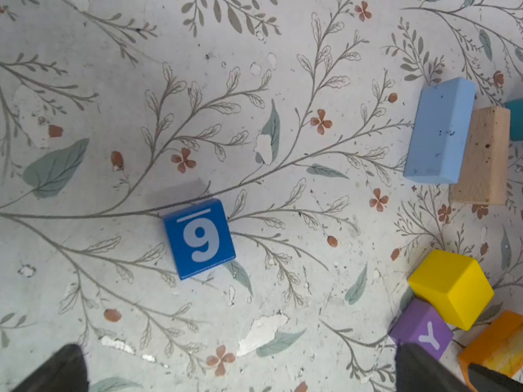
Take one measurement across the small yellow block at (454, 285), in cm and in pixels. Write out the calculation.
Real size ≈ 3.7 cm
Opposite edges: (434, 308), (476, 261)
Size in the image = sqrt((476 - 434)^2 + (308 - 261)^2) = 63 px
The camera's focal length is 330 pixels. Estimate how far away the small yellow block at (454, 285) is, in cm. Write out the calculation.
Depth = focal length * real size / size in the image = 330 * 3.7 / 63 = 19.4 cm
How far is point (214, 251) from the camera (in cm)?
16.3
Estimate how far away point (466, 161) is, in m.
0.223
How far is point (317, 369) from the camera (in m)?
0.198
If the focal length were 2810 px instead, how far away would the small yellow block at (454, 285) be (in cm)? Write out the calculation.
Depth = focal length * real size / size in the image = 2810 * 3.7 / 63 = 165.0 cm
